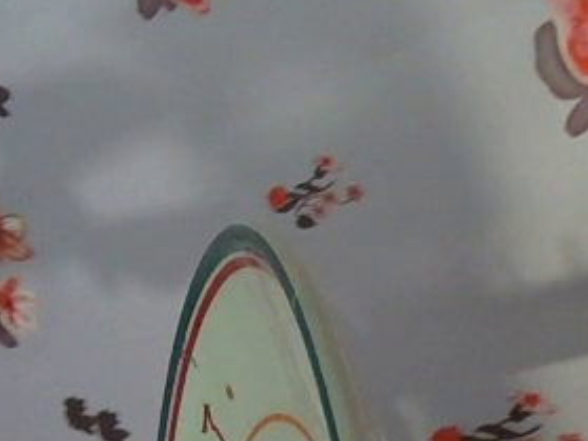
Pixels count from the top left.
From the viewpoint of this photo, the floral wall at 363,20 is 52.2 centimetres away.
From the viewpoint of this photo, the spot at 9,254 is 69.8 centimetres away.
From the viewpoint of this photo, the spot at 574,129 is 50.3 centimetres away.
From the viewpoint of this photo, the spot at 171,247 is 64.4 centimetres away.
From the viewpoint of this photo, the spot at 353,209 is 57.8 centimetres away.
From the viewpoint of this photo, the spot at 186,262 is 64.5 centimetres away.
